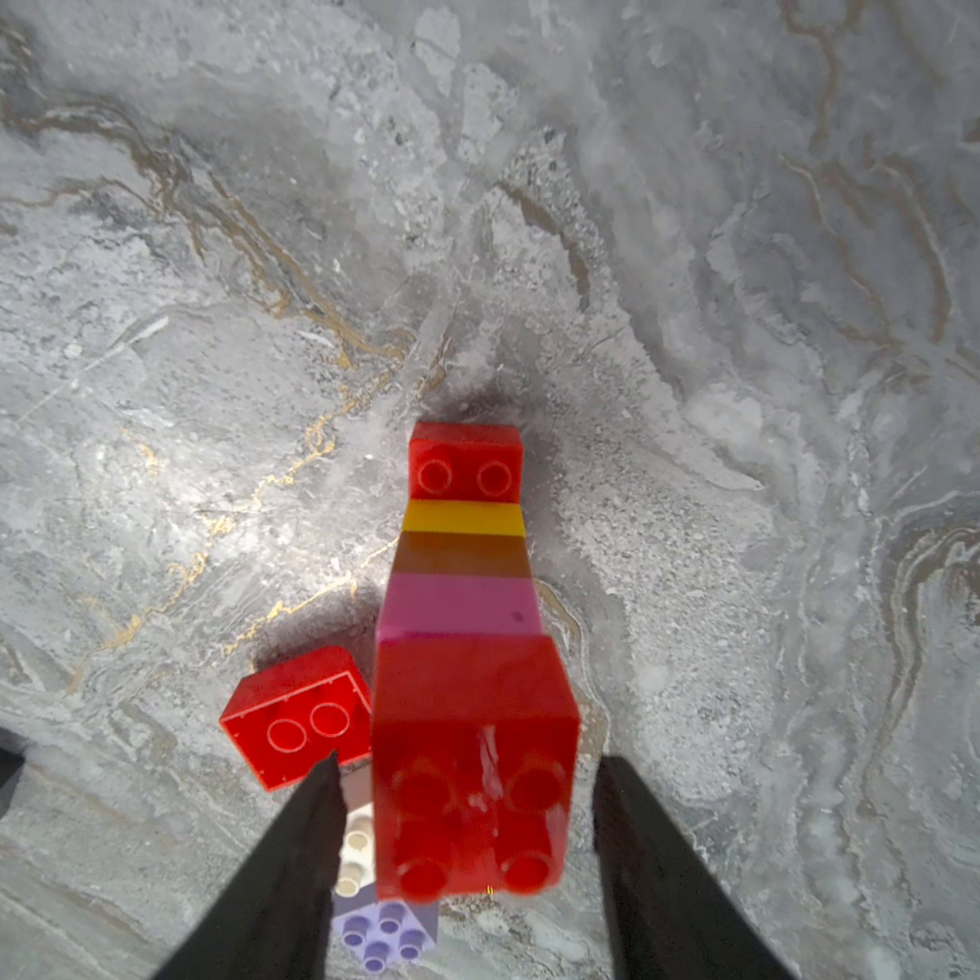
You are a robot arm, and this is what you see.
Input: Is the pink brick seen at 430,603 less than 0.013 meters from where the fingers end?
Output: No
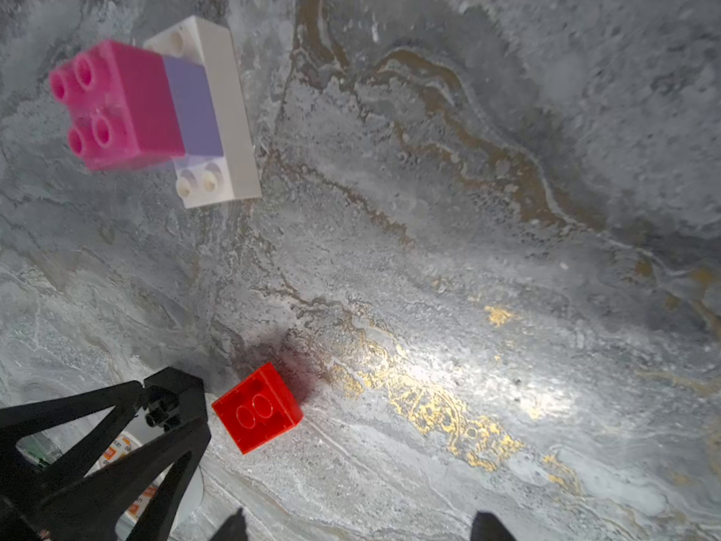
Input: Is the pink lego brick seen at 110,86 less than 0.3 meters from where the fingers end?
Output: Yes
